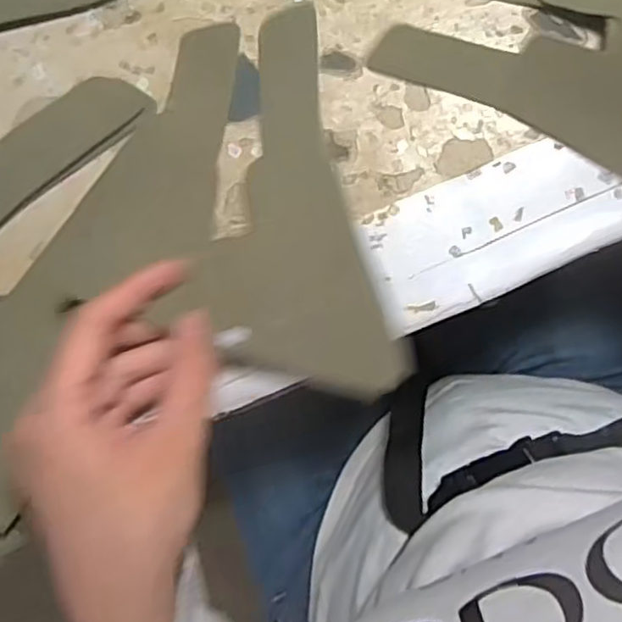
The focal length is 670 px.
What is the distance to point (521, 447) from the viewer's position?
1.276 ft

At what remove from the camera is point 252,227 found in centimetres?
34.0

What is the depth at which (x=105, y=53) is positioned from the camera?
34.5cm

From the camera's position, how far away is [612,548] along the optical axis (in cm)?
23.3

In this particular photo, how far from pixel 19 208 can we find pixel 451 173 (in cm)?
20.8

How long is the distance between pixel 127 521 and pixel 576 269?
0.336 metres

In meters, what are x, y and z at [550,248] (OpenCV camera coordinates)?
(0.119, -0.030, 0.320)

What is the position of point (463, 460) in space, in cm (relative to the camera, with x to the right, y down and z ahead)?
(9.1, 8.2, 40.7)

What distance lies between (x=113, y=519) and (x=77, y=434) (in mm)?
32

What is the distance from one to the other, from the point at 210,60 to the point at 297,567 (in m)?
0.367

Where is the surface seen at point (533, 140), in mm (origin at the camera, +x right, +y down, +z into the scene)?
(112, -85, 317)

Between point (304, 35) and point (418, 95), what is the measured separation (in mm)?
66

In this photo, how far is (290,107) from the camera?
33.3cm

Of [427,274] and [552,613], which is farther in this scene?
[427,274]

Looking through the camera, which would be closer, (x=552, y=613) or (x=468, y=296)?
(x=552, y=613)

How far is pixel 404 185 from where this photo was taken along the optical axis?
1.079ft

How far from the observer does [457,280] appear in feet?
1.073

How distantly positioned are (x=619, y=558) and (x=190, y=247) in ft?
0.736

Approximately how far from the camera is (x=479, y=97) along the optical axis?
321 mm

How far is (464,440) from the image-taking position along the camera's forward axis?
0.414 metres
